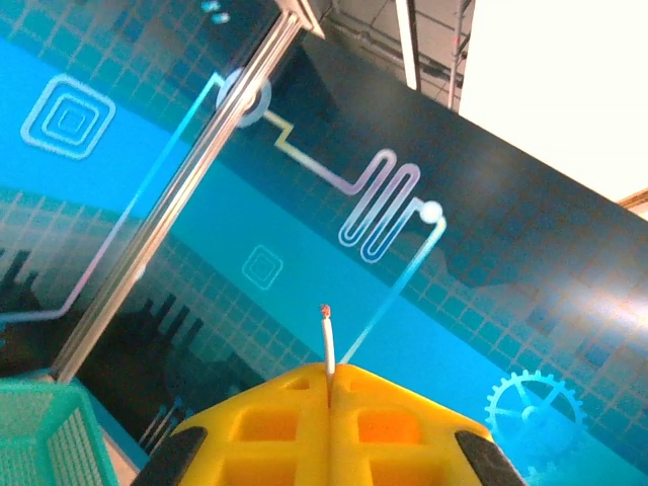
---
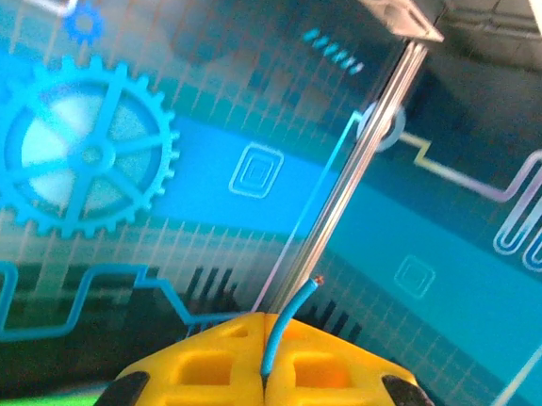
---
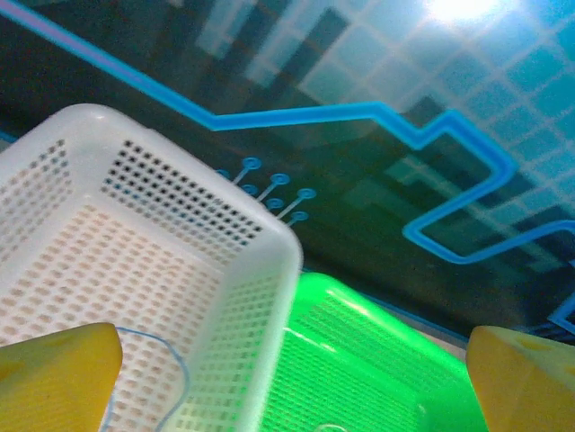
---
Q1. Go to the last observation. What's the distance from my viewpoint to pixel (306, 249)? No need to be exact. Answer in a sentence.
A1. Relative to the camera, pixel (306, 249) sits at a depth of 50 cm.

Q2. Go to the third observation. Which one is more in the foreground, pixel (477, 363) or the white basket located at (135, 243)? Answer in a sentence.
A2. In the comparison between pixel (477, 363) and the white basket located at (135, 243), the closer to the camera is pixel (477, 363).

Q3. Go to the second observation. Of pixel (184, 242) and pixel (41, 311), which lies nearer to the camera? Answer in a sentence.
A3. Between pixel (184, 242) and pixel (41, 311), the one closer to the camera is pixel (41, 311).

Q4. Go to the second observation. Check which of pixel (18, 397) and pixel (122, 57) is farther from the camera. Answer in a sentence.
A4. Between pixel (122, 57) and pixel (18, 397), the one that lies farther from the camera is pixel (18, 397).

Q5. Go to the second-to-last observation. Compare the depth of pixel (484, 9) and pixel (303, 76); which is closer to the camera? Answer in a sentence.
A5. Weighing pixel (484, 9) against pixel (303, 76) for camera distance, the nearer is pixel (303, 76).

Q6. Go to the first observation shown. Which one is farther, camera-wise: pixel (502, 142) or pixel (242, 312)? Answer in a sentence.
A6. Comparing how far pixel (502, 142) and pixel (242, 312) are from the camera, the farther is pixel (242, 312).

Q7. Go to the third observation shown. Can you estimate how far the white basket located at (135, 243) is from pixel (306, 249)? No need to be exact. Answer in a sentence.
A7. The distance of pixel (306, 249) from the white basket located at (135, 243) is about 23 cm.

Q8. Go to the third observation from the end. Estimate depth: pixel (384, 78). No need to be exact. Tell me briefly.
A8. Pixel (384, 78) is at a depth of 76 cm.

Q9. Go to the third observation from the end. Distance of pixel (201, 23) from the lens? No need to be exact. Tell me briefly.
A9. The depth of pixel (201, 23) is 68 cm.

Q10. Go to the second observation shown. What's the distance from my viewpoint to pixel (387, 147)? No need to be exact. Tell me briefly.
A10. From the lens, pixel (387, 147) is about 89 cm away.

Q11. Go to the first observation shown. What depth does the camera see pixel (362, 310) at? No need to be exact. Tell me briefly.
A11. Pixel (362, 310) appears at a camera distance of 74 cm.

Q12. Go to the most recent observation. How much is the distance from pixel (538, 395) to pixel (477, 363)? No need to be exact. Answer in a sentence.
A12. Measured point to point, pixel (538, 395) and pixel (477, 363) are 2 cm apart.

